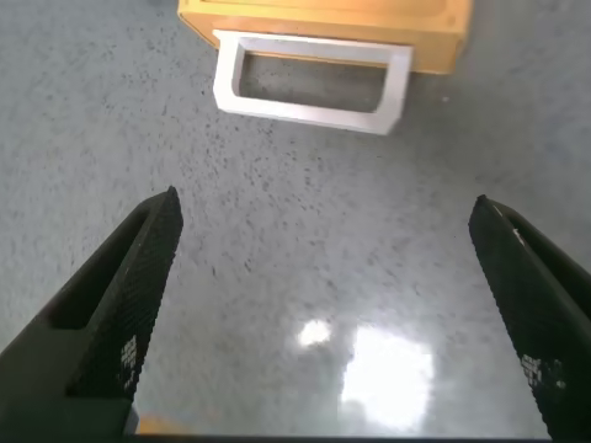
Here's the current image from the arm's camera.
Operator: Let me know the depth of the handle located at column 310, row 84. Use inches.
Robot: 13.2 in
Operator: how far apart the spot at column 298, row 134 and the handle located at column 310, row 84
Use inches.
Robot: 1.7 in
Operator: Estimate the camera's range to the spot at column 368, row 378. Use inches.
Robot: 12.9 in
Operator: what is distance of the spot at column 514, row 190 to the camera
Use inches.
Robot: 11.7 in
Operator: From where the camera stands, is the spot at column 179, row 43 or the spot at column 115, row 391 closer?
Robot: the spot at column 115, row 391
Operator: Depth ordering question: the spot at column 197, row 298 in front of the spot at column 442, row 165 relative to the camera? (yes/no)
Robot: no
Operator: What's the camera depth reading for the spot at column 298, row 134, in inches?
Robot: 13.3 in
